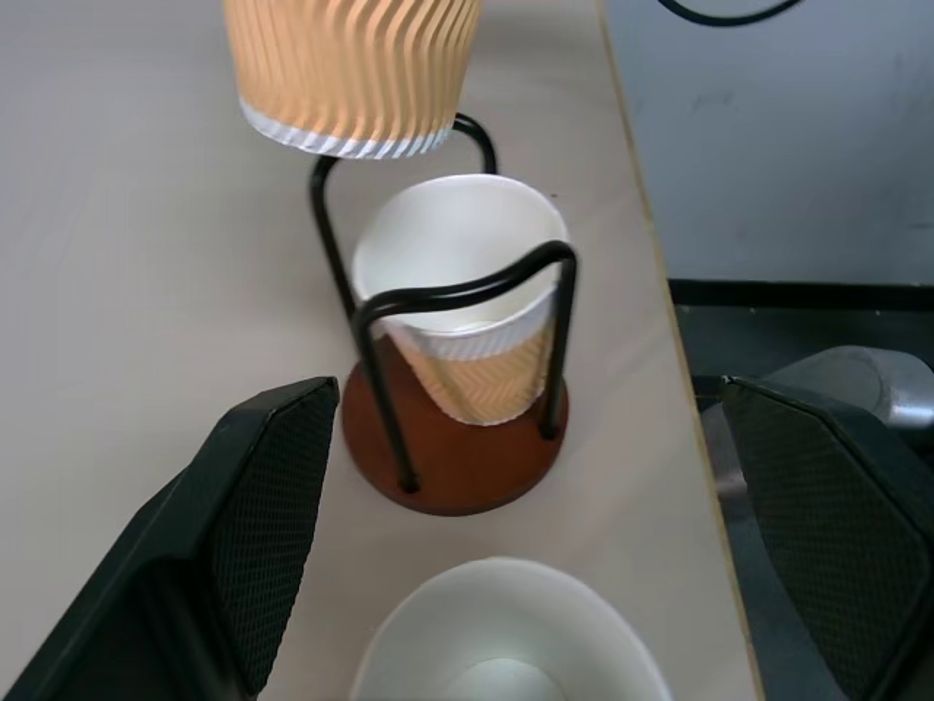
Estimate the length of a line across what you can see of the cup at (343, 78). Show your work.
Physical size ≈ 6.1 cm
Edge pixels: (237, 78), (463, 78)
Apparent size = 463 - 237 = 226 px
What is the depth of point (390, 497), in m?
0.244
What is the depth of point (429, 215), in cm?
22.0
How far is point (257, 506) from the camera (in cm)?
6.9
